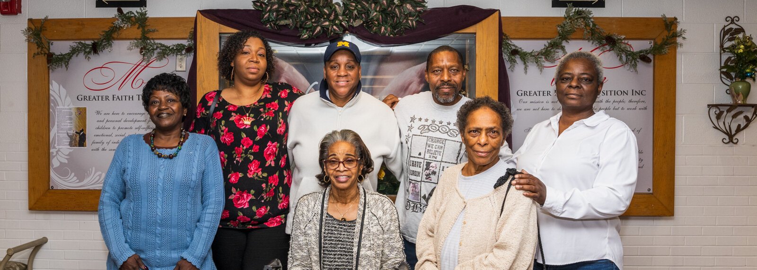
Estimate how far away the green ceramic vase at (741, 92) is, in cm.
364.5
